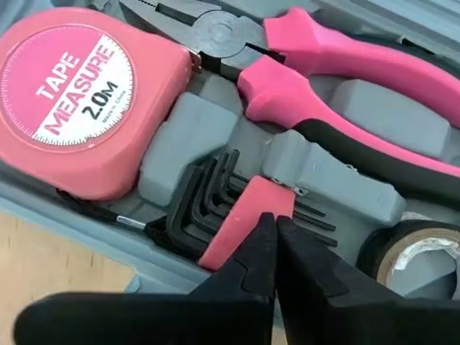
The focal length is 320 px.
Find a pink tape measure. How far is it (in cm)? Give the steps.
Position in the image: (76, 99)
Endpoints: (36, 177), (111, 18)
Size in the image = sqrt((111 - 36)^2 + (177 - 18)^2) = 176 px
True size ≈ 5.4 cm
Distance from the camera = focal length * true size / size in the image = 320 * 5.4 / 176 = 9.8 cm
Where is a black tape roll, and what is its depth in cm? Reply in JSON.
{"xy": [426, 261], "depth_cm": 10.3}
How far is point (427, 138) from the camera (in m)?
0.115
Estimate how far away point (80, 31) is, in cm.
9.8
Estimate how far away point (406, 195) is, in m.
0.110
